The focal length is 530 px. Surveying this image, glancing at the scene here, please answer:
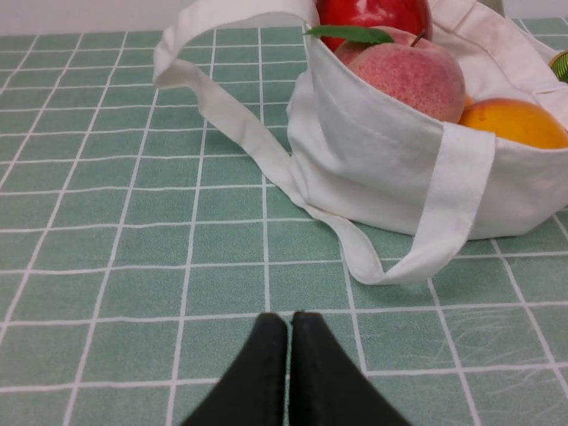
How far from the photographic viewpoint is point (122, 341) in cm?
27.8

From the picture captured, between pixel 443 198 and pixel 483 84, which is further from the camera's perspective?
pixel 483 84

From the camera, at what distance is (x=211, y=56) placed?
1.722 ft

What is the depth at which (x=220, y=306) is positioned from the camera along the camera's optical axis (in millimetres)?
295

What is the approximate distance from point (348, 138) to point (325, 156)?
0.02 metres

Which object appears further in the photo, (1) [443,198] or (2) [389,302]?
(2) [389,302]

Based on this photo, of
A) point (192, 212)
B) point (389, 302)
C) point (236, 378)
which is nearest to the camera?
point (236, 378)

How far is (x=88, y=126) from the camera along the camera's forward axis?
0.43 meters

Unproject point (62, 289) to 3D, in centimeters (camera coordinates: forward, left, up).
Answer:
(30.5, 12.7, -4.4)

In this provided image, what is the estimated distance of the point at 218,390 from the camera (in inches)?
3.26

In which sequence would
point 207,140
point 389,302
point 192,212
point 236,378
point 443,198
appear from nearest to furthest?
point 236,378
point 443,198
point 389,302
point 192,212
point 207,140

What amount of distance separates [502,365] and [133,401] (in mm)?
181

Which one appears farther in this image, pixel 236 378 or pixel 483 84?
pixel 483 84

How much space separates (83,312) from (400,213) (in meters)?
0.19

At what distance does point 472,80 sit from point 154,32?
347mm

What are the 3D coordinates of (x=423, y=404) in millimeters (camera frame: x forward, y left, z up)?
(250, -65, -90)

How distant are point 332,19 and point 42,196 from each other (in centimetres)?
22.6

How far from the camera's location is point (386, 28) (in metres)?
0.32

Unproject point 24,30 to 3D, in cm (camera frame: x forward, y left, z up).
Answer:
(56.8, 27.5, 19.3)

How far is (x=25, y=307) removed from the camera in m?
0.29

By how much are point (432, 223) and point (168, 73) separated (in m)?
0.20

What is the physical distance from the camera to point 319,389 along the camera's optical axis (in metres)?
0.08

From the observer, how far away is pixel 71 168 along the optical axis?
0.39 meters
